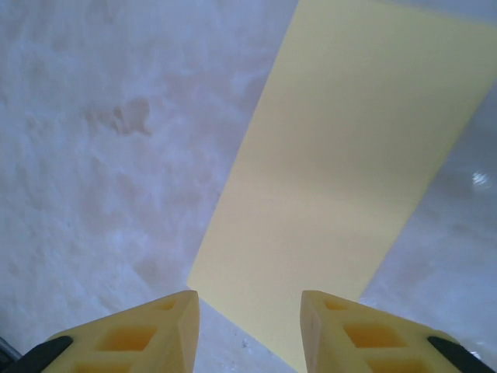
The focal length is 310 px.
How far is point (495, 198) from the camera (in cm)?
12.5
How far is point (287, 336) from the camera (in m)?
0.175
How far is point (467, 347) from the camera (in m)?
0.133
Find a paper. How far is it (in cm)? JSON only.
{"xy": [375, 88], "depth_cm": 14.3}
